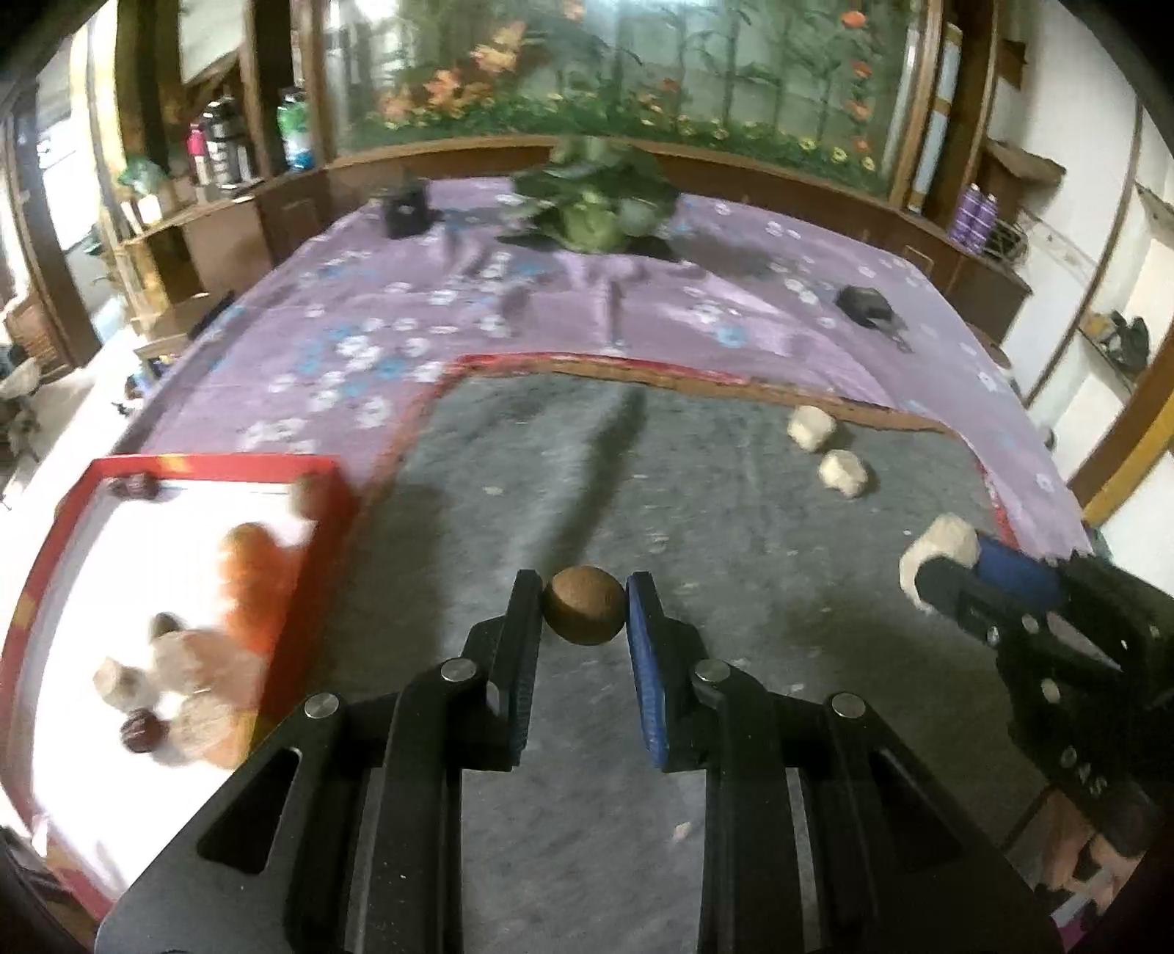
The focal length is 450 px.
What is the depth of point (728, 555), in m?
0.200
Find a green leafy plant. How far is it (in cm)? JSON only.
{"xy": [601, 194], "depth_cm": 35.1}
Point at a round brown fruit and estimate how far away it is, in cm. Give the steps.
Position in the image: (585, 604)
Endpoints: (584, 566), (584, 644)
Size in pixels = 644 - 566 = 78 px
True size ≈ 2.0 cm
Depth = focal length * true size / size in pixels = 450 * 2.0 / 78 = 11.5 cm
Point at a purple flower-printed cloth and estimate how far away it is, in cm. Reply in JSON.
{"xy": [315, 365], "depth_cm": 28.6}
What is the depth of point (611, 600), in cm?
11.1
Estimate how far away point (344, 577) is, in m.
0.180
